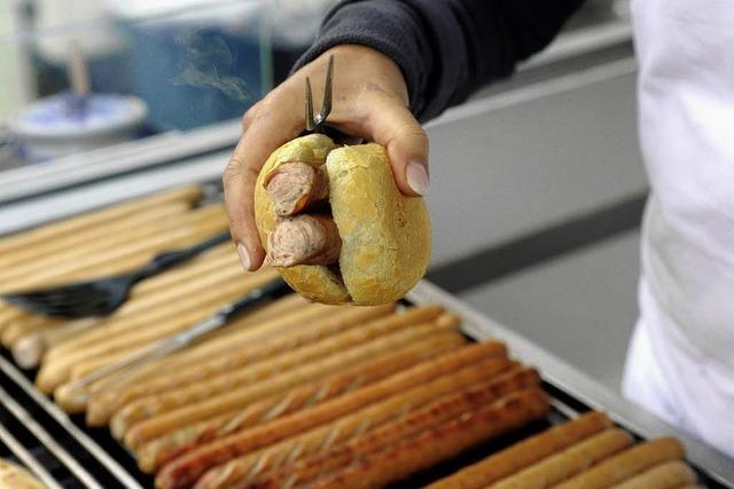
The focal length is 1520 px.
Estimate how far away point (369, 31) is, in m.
0.723
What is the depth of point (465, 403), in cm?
87.0
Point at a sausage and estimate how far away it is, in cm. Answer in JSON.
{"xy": [268, 385], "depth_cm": 88.8}
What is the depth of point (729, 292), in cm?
78.2
